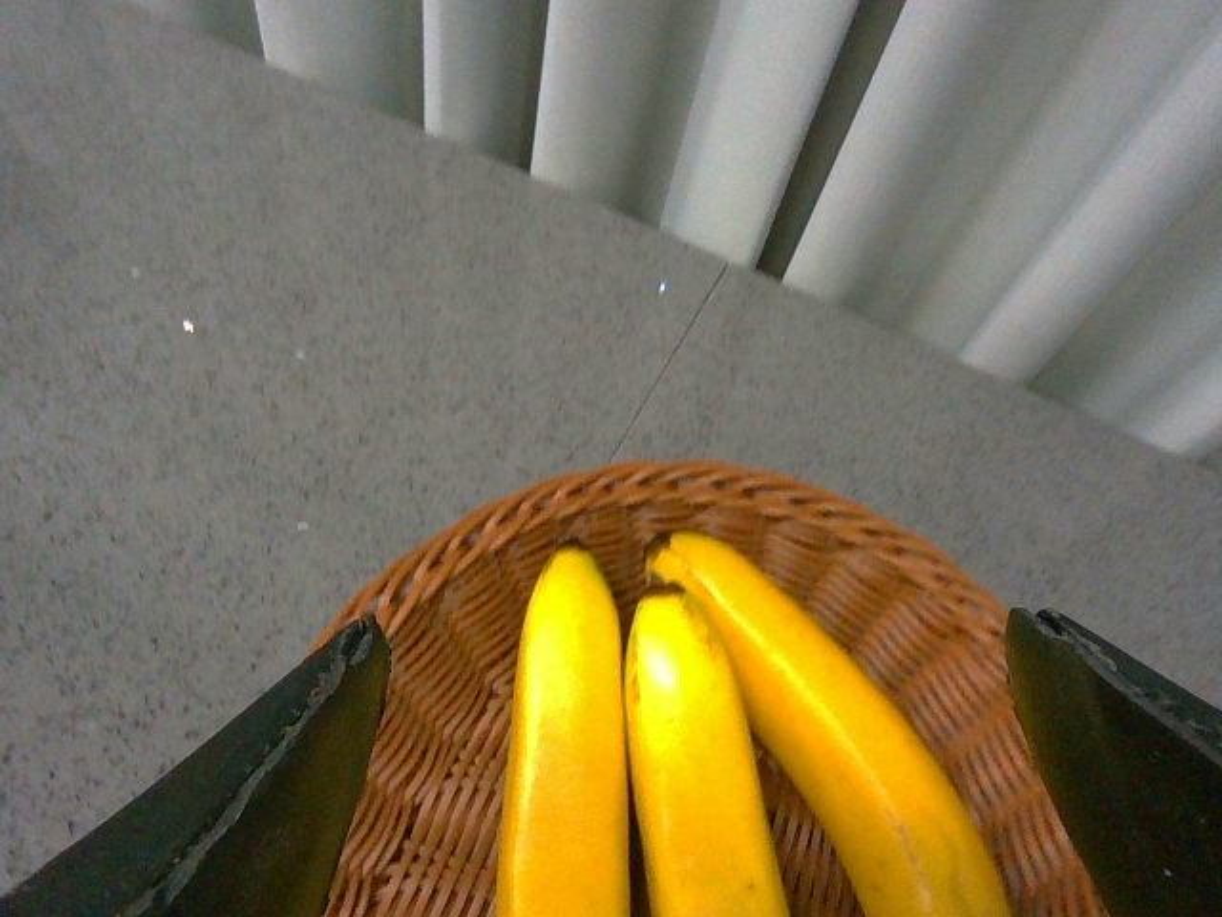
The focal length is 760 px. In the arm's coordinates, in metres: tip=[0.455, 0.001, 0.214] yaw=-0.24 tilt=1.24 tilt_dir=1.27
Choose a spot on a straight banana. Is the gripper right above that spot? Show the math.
Straight banana: at (711, 854)
Spot straight below the gripper: (556, 864)
Offset right in the image ≈ 0.039 m
Offset up in the image ≈ 0.002 m
Image right, in the arm's axes = (cos(yaw), sin(yaw)) = (cos(-0.24), sin(-0.24)) = (0.971, -0.238)
Image up, in the arm's axes = (-sin(yaw), cos(yaw)) = (0.238, 0.971)
Move = offset right * image right + offset up * image up = 0.039 * (0.971, -0.238) + 0.002 * (0.238, 0.971) = (0.038, -0.007) m
Goal = tip + move = (0.455, 0.001) + (0.038, -0.007) = (0.493, -0.006) m
Length of the move = sqrt(0.038^2 + (-0.007)^2) = 0.039 m
Lined up (within 0.02 m)? 0.039 >= 0.02, so no
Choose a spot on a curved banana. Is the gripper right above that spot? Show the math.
Curved banana: at (898, 822)
Spot straight below the gripper: (556, 864)
Offset right in the image ≈ 0.104 m
Offset up in the image ≈ 0.018 m
Image right, in the arm's axes = (cos(yaw), sin(yaw)) = (cos(-0.24), sin(-0.24)) = (0.971, -0.238)
Image up, in the arm's axes = (-sin(yaw), cos(yaw)) = (0.238, 0.971)
Move = offset right * image right + offset up * image up = 0.104 * (0.971, -0.238) + 0.018 * (0.238, 0.971) = (0.105, -0.007) m
Goal = tip + move = (0.455, 0.001) + (0.105, -0.007) = (0.560, -0.006) m
Length of the move = sqrt(0.105^2 + (-0.007)^2) = 0.105 m
Lined up (within 0.02 m)? 0.105 >= 0.02, so no
